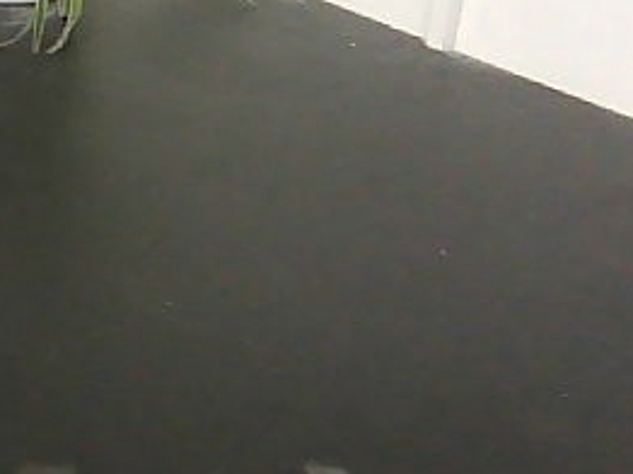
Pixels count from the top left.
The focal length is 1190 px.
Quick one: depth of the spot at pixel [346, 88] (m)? 1.052 meters.
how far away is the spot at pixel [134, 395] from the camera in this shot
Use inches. 22.8 inches.
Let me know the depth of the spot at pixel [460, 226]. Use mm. 814 millimeters.
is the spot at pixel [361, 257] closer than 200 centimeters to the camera Yes.
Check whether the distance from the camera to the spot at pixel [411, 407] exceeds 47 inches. No.
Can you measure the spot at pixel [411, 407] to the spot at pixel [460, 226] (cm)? 23.6 centimeters.
